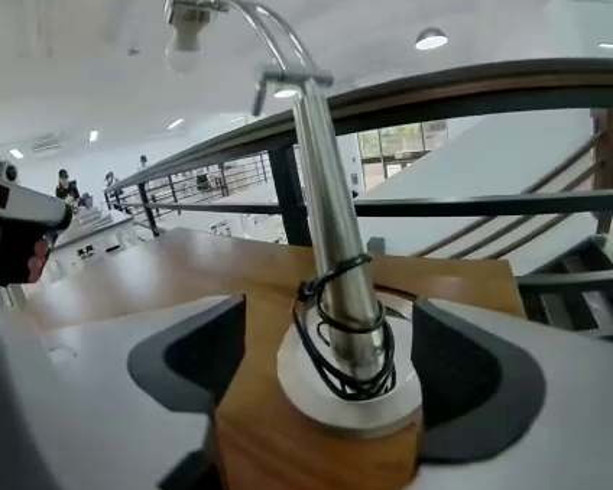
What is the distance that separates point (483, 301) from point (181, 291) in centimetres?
46.4

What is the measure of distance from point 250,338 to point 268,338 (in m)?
0.022

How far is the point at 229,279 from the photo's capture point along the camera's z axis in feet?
1.321

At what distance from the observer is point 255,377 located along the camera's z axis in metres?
0.214

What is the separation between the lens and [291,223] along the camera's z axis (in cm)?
57.6

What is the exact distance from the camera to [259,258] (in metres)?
0.458

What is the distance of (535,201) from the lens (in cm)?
24.7

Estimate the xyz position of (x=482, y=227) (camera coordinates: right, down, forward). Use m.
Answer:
(1.464, -0.079, 1.511)

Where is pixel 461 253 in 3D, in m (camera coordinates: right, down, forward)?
(1.384, 0.137, 1.716)

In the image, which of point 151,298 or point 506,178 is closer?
point 151,298

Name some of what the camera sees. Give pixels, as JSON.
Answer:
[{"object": "lamp", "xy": [323, 187]}]

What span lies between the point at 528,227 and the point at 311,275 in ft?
6.581

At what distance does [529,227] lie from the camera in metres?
1.272

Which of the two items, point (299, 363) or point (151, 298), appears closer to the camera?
point (299, 363)

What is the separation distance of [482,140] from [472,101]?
1.568 metres

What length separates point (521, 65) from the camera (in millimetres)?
152

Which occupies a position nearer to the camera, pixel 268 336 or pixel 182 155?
pixel 268 336

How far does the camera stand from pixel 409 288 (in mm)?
264
